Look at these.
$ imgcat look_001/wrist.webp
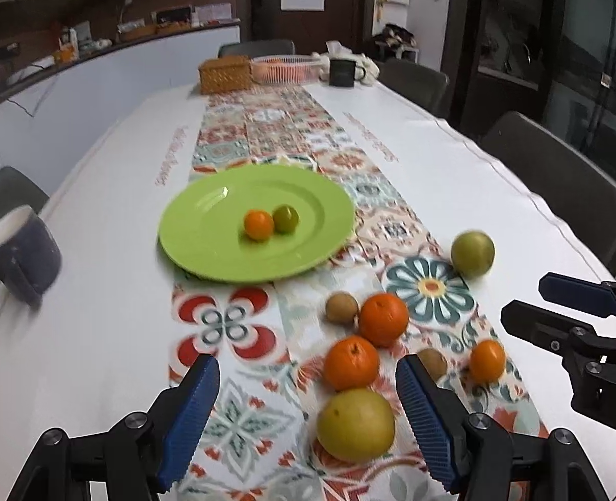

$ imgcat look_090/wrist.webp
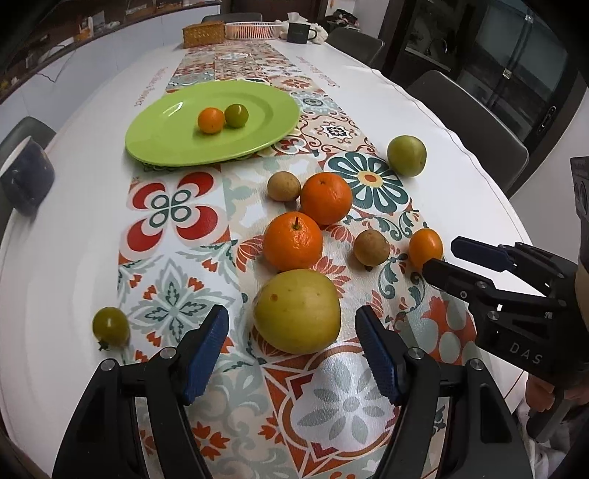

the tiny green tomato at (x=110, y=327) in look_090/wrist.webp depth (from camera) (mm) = 103
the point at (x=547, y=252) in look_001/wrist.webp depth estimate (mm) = 345
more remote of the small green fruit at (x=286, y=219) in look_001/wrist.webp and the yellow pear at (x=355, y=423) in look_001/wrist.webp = small green fruit
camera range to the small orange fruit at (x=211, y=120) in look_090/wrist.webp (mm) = 202
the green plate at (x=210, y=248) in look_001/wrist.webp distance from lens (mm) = 317
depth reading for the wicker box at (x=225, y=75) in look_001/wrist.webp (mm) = 837
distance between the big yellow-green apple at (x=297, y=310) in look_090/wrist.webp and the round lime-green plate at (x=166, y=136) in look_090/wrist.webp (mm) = 248
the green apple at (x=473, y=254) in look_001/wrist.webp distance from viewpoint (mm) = 278
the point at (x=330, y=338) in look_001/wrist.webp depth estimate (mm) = 248
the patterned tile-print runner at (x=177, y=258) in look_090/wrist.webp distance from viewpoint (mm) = 154
